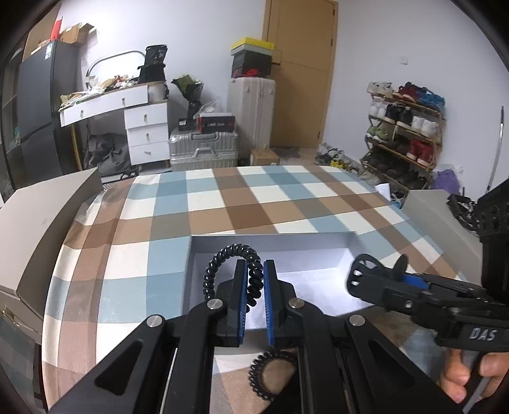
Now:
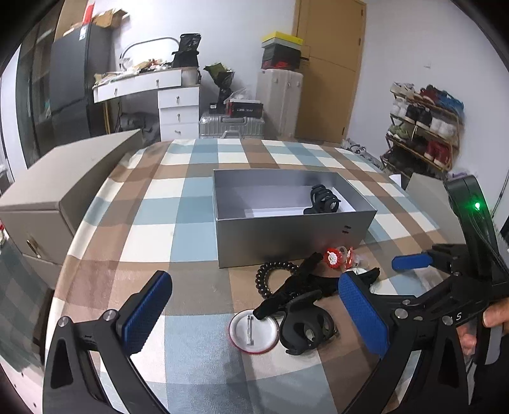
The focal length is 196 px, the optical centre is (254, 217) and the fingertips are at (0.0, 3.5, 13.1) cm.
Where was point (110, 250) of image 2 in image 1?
[83, 358]
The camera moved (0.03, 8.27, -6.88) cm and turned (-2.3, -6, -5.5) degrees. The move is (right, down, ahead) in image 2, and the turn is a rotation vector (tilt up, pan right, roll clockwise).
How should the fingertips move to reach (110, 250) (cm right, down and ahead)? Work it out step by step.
Match in image 1: (83, 358)
Lens distortion: too large to triangulate
Depth by eye ≈ 19.0 cm
Right of the camera ≈ -17.7 cm
Down from the camera ≈ 3.9 cm
From the fingertips = (right, down, depth) - fingertips = (-17.7, 3.9, 19.0) - (0.0, 3.5, 13.1) = (-17.7, 0.4, 5.9) cm
Between the fingers? no
